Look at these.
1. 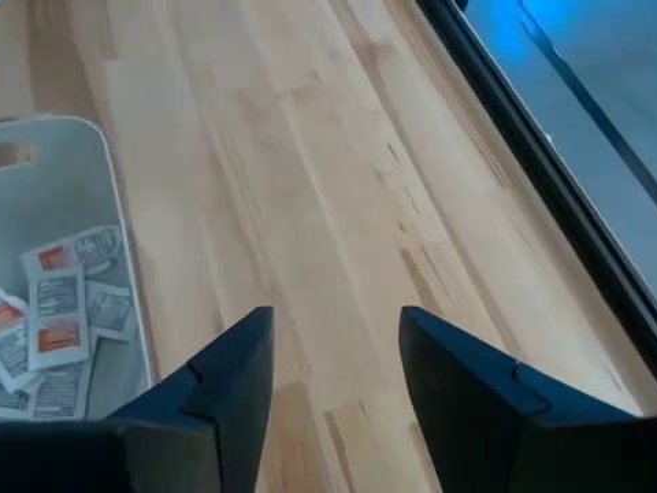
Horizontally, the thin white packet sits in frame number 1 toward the left.
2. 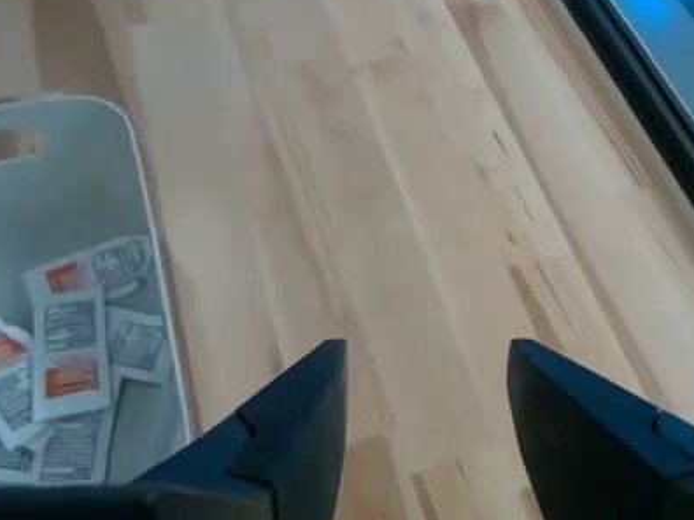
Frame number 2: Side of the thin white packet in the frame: left.
